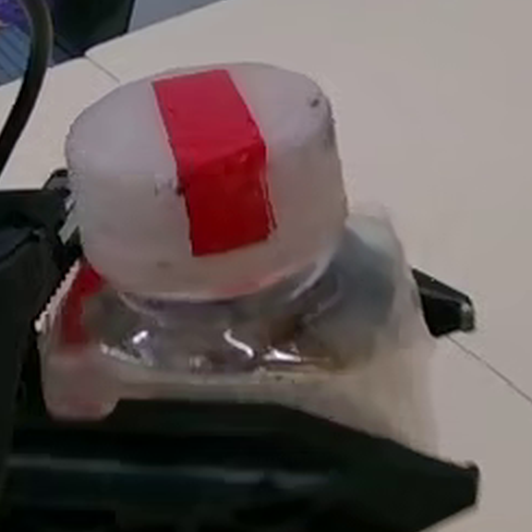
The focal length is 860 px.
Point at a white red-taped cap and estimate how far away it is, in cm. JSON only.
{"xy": [208, 190], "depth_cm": 10.5}
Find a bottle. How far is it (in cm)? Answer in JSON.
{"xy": [232, 282], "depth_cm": 11.0}
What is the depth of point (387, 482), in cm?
11.1
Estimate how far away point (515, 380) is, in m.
0.346
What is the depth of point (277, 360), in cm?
11.9
